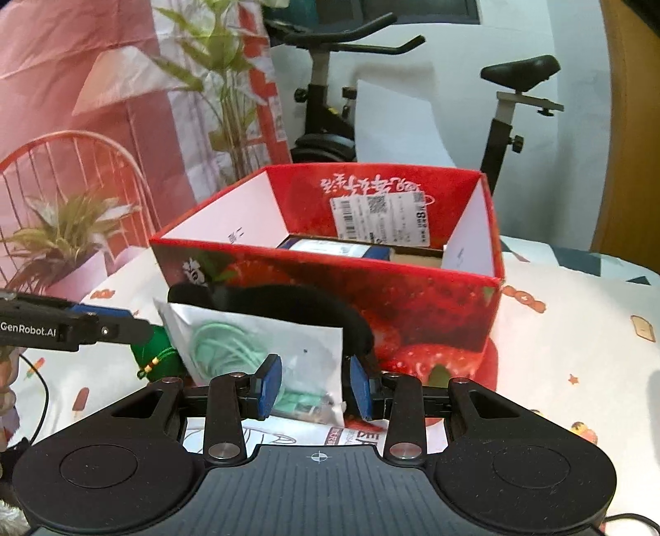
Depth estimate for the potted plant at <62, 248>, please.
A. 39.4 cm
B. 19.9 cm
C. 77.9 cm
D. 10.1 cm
A

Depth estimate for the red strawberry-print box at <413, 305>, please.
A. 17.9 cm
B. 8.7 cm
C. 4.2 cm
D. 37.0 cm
A

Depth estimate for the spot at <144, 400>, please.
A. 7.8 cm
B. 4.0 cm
A

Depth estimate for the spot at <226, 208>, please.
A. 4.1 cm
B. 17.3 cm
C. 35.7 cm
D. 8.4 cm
C

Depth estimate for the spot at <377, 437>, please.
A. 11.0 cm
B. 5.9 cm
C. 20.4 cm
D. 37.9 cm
C

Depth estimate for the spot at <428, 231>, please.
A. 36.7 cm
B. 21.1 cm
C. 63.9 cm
A

